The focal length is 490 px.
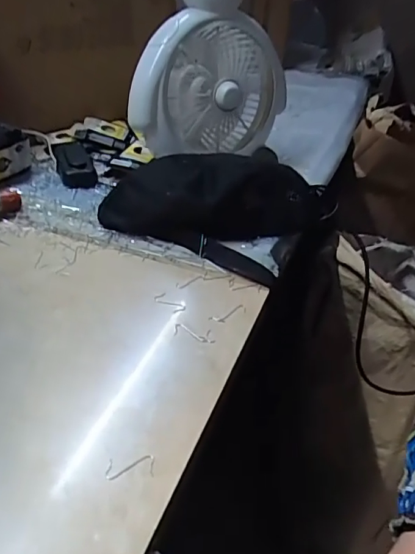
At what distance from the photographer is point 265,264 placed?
0.561 m

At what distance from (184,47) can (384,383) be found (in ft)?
1.921

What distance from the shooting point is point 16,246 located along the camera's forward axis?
58.1 cm

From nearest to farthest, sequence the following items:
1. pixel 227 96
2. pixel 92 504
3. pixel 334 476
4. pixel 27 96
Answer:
pixel 92 504
pixel 227 96
pixel 334 476
pixel 27 96

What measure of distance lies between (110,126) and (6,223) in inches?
11.57

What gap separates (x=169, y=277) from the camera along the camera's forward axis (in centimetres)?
54.5

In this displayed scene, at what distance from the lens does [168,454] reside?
0.366 m

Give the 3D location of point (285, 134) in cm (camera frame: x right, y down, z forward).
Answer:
(15.4, -27.9, 95.4)

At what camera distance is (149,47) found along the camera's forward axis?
613 mm

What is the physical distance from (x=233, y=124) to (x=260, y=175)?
27.6 centimetres

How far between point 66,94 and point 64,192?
397 mm

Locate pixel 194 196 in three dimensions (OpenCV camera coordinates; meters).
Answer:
(-0.015, -0.093, 0.566)

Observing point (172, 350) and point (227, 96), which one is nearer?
point (172, 350)

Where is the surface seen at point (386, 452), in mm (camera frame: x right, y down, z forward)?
(295, 288, 798)

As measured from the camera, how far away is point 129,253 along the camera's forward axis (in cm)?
58.0

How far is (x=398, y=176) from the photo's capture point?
0.907 metres

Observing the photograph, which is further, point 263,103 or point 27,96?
point 27,96

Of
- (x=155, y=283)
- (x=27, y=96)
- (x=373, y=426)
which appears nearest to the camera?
(x=155, y=283)

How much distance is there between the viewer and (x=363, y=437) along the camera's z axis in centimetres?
85.9

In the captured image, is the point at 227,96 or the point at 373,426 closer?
the point at 227,96

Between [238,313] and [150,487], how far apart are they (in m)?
0.207

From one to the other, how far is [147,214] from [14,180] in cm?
24.3

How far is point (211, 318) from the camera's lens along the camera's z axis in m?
0.492
